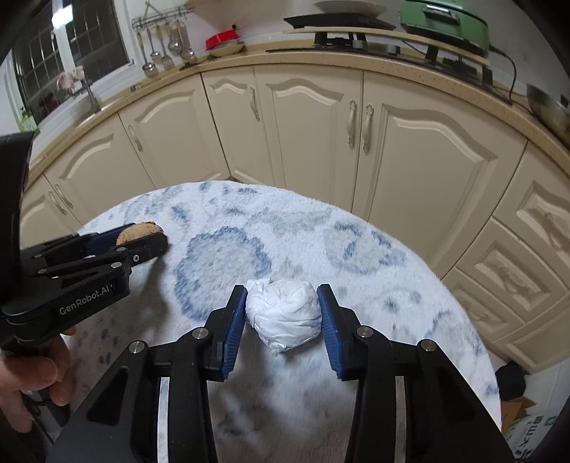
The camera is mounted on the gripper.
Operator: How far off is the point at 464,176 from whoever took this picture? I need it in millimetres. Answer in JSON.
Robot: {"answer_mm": 353}
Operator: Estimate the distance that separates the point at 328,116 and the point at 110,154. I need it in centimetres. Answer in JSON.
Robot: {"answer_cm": 89.5}
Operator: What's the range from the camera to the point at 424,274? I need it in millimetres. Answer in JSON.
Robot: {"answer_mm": 125}
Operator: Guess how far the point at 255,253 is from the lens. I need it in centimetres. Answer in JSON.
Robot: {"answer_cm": 15.3}
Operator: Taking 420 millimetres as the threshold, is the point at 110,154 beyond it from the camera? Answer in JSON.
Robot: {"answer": true}
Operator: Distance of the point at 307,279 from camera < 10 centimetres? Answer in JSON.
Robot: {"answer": false}
